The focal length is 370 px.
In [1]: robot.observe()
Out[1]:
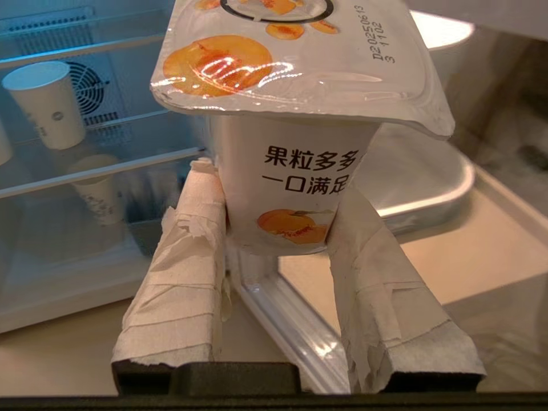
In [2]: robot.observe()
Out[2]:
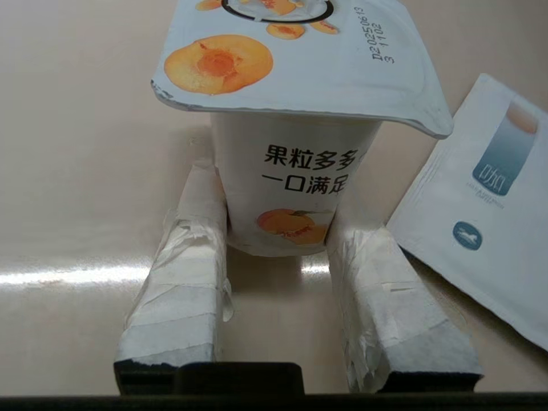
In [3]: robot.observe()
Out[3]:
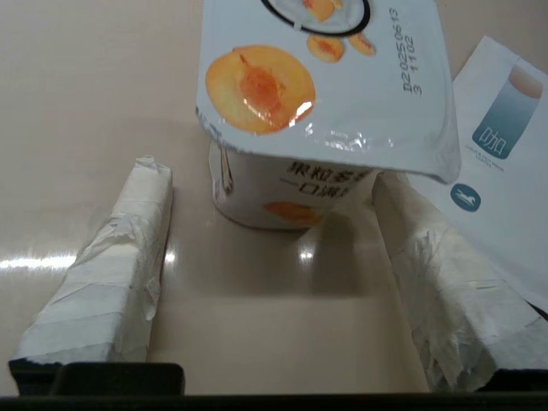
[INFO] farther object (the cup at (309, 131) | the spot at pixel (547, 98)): the spot at pixel (547, 98)
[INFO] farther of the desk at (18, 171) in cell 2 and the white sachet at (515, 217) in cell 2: the white sachet
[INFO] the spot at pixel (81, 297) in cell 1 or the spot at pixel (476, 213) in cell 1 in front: the spot at pixel (81, 297) in cell 1
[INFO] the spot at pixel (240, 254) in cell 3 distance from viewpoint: 0.118 meters
